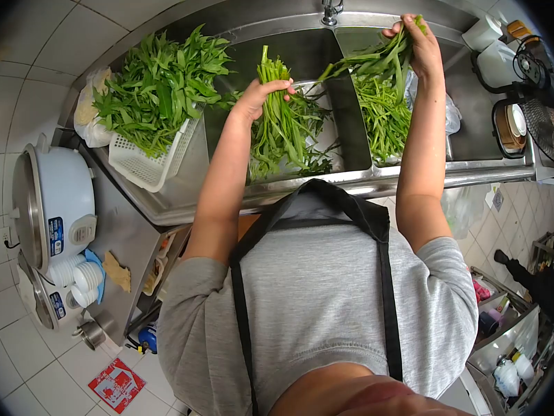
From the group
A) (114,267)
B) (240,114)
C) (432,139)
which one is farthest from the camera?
(114,267)

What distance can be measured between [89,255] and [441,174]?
1.15 meters

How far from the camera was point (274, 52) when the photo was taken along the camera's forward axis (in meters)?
0.77

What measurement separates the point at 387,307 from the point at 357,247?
79 millimetres

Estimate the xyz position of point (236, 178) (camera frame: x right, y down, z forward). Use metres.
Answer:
(-0.071, -0.052, 0.366)

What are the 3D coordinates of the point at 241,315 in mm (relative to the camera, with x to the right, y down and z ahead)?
(-32, 101, 180)

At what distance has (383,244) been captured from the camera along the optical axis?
0.22 metres

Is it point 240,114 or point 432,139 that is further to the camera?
point 240,114

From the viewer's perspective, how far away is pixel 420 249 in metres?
0.24

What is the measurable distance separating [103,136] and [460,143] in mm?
1361

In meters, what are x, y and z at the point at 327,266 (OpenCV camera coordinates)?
(0.055, 0.062, 0.219)

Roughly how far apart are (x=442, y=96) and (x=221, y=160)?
399 mm

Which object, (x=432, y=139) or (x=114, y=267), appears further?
(x=114, y=267)

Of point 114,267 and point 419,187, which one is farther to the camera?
point 114,267

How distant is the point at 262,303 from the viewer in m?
0.19

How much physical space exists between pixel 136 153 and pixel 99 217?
0.30 metres

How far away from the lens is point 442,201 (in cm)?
92.2

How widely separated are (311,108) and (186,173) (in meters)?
0.58

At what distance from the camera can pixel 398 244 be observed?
0.22 m

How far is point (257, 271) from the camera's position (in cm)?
21.7

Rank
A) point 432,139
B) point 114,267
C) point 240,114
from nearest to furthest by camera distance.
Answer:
point 432,139 → point 240,114 → point 114,267

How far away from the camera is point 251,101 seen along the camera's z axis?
0.35 meters

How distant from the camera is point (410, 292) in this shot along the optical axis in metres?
0.18
